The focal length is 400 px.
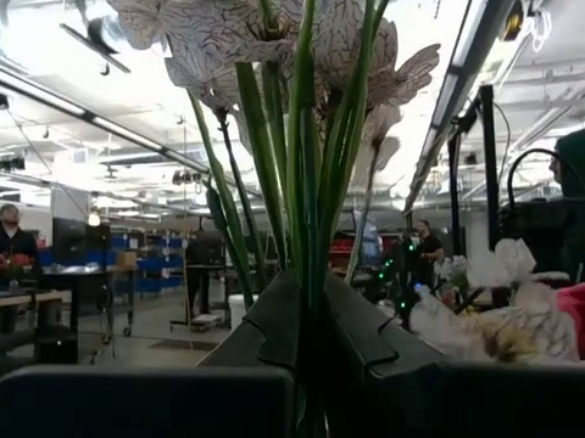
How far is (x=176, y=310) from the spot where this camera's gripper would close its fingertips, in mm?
5746

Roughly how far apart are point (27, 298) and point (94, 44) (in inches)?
81.05

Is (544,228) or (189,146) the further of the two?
(189,146)

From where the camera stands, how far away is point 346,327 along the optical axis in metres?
0.072

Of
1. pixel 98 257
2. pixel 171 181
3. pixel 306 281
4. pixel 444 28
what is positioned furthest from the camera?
pixel 171 181

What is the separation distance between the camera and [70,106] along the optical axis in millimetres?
3432

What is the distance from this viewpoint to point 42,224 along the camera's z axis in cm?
436.7

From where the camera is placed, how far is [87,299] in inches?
158.22

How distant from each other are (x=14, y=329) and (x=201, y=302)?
232.4cm

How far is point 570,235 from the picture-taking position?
1.769ft

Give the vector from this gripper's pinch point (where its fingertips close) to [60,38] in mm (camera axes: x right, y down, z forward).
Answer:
(-1674, -1322, 2625)

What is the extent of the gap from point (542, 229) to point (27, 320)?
394.9cm

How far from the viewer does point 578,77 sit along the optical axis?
388.1 centimetres

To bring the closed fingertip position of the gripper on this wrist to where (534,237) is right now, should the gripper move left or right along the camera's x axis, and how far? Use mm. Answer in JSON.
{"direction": "right", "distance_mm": 349}

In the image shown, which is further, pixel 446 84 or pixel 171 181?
pixel 171 181

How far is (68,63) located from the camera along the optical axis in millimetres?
2975

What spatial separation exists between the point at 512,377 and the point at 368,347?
2.9 cm

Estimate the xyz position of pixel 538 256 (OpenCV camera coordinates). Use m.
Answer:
(0.363, 0.055, 0.601)

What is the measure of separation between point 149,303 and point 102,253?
1093 mm

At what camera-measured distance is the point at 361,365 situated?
60 mm

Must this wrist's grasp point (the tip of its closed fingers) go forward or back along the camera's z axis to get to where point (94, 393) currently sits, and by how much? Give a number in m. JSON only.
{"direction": "back", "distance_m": 0.076}

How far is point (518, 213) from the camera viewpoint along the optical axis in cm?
61.6

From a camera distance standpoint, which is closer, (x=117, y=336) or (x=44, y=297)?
(x=44, y=297)

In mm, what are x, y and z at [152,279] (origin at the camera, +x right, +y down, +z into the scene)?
(-1867, 805, 5164)

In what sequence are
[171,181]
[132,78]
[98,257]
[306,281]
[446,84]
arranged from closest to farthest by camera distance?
[306,281] → [446,84] → [132,78] → [98,257] → [171,181]

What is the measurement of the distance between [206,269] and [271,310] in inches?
205.81

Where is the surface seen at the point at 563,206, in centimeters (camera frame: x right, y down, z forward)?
(37.3, -1.8, 56.1)
